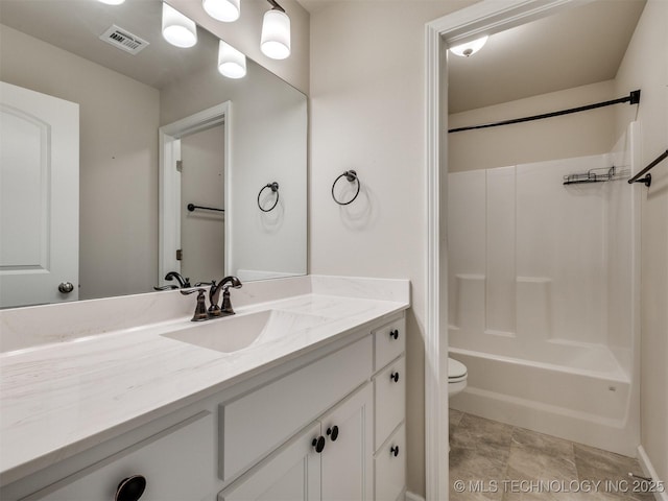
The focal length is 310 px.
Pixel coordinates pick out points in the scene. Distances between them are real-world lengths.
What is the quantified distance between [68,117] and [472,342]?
291 cm

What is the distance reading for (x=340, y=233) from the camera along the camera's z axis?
1574 mm

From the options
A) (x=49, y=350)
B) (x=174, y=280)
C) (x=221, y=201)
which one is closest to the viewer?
(x=49, y=350)

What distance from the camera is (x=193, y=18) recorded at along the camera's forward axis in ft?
3.77

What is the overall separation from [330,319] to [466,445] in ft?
4.78

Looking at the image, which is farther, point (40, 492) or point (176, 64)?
point (176, 64)

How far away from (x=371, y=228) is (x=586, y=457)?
1.80 metres

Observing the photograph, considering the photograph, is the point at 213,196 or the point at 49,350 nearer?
the point at 49,350

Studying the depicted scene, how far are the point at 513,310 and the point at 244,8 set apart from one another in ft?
8.98

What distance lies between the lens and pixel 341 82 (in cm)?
158

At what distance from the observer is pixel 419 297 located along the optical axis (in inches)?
53.4

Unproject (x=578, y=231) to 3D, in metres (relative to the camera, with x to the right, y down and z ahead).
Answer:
(1.89, -0.15, 2.38)

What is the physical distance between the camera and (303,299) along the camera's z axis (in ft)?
5.00

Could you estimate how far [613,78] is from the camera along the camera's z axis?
2.29 m

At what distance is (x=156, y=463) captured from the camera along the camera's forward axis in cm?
48

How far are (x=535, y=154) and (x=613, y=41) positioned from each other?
83cm

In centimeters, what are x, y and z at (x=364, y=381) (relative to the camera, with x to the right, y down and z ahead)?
(10, 44, 103)

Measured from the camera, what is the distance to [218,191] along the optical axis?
1305 mm

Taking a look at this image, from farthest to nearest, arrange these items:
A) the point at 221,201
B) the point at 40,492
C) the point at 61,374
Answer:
the point at 221,201
the point at 61,374
the point at 40,492

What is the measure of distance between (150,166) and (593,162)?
2.87 metres

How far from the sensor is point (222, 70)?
128 cm

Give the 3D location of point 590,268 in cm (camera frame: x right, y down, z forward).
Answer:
(194, 14, 234)

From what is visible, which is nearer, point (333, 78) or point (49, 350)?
point (49, 350)
